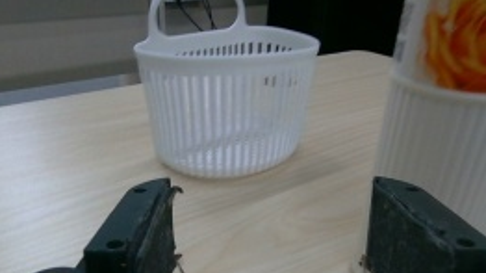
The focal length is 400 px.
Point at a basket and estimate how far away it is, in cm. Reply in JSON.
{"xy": [225, 78], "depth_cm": 27.2}
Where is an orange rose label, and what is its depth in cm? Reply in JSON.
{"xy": [485, 38], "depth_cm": 13.6}
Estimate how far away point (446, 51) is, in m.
0.144
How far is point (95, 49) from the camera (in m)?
1.604
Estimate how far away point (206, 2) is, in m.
1.699
